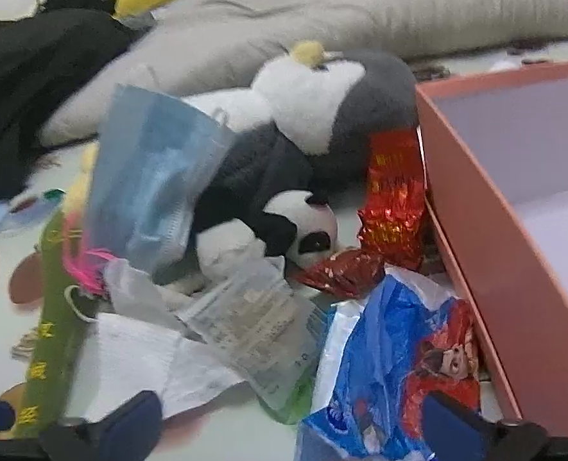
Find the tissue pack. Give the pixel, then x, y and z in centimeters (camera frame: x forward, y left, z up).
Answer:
(381, 381), at (21.8, -4.7, -7.2)

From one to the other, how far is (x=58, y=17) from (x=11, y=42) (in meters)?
0.161

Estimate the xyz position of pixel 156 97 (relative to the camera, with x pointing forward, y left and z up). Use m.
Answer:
(0.315, 0.088, 0.094)

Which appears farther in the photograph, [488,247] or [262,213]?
[262,213]

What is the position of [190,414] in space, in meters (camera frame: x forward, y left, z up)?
(0.293, 0.063, -0.120)

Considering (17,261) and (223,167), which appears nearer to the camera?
(223,167)

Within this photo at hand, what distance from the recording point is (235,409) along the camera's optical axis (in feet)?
0.947

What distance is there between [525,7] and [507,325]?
0.555 m

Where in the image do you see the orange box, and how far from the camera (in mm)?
(497, 247), 210 mm

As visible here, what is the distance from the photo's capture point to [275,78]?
40.1 centimetres

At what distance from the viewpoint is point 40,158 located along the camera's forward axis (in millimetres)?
704

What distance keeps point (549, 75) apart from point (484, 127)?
0.220ft

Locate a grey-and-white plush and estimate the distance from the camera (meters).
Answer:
(336, 93), 0.374 meters

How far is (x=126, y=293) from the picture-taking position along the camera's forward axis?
1.079 feet

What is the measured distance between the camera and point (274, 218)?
34.5 centimetres

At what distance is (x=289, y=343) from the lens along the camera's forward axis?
0.285m

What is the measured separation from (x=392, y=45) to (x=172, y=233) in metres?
0.415

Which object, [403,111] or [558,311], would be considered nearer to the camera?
[558,311]

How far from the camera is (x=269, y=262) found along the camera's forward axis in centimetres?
31.2

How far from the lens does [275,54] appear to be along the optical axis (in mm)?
592
